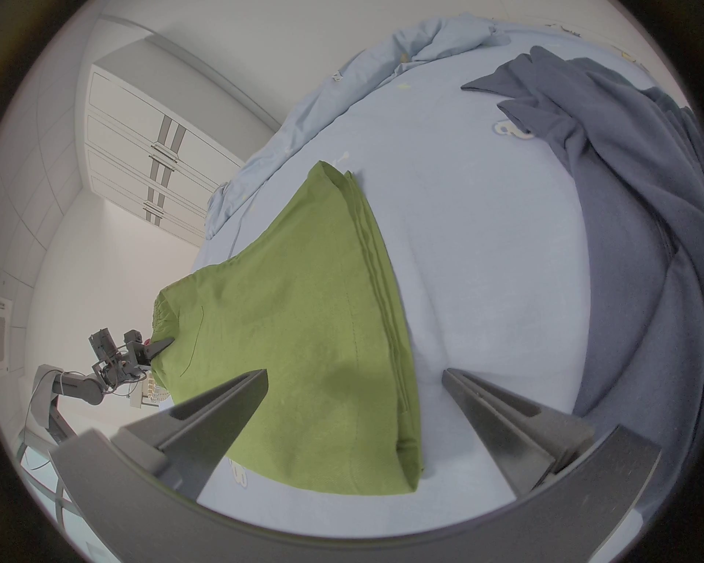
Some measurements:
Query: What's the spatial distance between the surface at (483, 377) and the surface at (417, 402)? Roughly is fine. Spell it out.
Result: Three centimetres
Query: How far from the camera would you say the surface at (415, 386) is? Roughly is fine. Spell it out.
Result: Eight centimetres
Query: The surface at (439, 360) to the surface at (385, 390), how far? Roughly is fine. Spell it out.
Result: Three centimetres
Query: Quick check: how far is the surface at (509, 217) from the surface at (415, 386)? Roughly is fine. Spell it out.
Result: Eleven centimetres
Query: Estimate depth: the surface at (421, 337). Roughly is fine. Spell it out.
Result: Ten centimetres
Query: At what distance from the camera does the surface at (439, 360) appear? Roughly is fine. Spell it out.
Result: Nine centimetres
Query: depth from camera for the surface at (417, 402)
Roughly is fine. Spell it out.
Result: Eight centimetres
